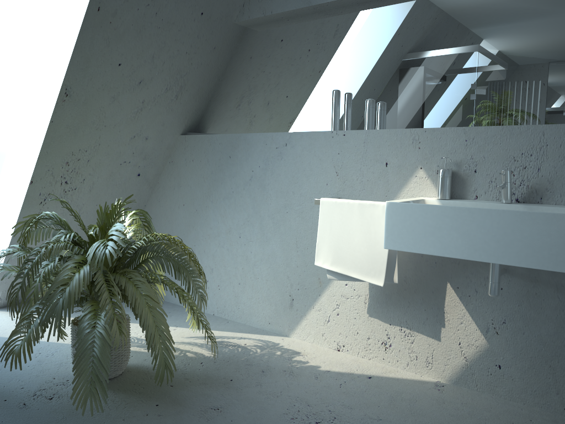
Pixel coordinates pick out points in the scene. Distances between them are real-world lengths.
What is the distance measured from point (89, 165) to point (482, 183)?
2.30 meters

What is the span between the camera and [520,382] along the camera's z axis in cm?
217

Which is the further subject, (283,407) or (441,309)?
(441,309)

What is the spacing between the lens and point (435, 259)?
2.37 metres

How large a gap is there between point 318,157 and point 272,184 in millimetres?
363

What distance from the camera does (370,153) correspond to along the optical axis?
2.54 m

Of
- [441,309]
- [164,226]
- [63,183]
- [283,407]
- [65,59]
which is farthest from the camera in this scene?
[164,226]

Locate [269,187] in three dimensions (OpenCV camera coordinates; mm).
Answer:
(-79, -149, 2972)

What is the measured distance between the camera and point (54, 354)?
2632mm

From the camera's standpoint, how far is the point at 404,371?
250 centimetres

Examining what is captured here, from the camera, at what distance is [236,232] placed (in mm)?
3169

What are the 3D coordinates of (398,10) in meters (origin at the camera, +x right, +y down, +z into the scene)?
(0.60, -1.04, 2.52)

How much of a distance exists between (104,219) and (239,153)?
109 cm

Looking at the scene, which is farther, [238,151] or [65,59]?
[238,151]

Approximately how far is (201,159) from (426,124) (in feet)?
5.03

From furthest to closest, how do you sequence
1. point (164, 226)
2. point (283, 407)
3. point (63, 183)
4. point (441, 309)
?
point (164, 226) → point (63, 183) → point (441, 309) → point (283, 407)

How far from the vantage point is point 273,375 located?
243 cm

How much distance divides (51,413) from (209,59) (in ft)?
7.16

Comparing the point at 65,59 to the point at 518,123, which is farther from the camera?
the point at 65,59

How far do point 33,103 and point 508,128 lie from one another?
8.22 ft

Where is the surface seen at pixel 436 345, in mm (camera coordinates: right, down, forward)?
(755, 655, 2394)

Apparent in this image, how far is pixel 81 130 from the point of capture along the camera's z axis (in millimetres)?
2866

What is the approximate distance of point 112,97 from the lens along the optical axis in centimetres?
285
